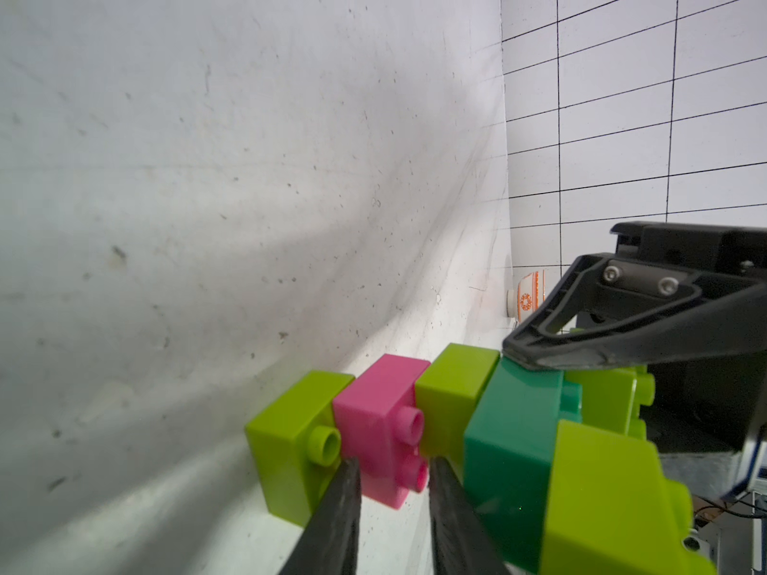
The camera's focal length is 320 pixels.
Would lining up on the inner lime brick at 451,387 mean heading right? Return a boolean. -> True
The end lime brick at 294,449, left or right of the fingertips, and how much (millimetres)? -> Approximately 21 millimetres left.
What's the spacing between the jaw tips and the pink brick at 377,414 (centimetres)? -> 2.0 centimetres away.
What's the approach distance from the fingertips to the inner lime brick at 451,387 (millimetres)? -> 12 millimetres or so.
